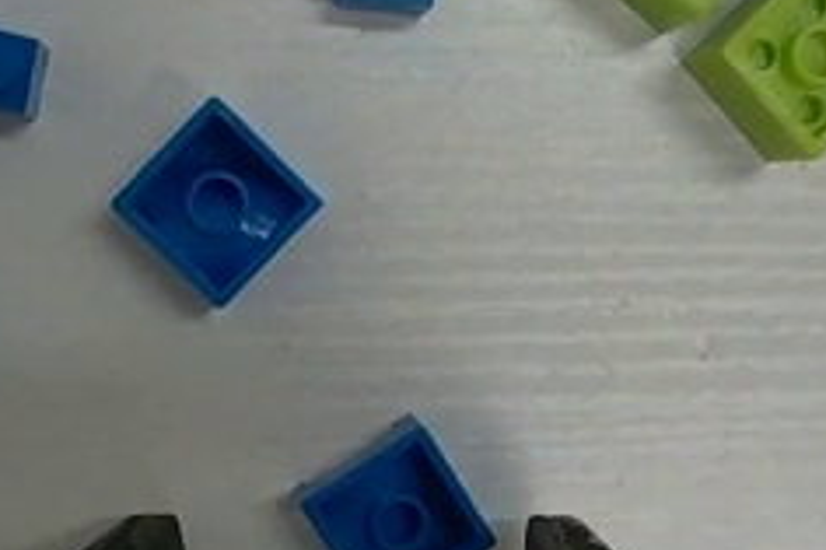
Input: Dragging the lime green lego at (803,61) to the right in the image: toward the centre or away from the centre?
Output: Away from the centre.
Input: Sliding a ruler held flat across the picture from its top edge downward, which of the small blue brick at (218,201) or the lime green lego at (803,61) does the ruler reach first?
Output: The lime green lego.
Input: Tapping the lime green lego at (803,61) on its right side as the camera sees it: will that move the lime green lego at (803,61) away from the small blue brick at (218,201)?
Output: No.
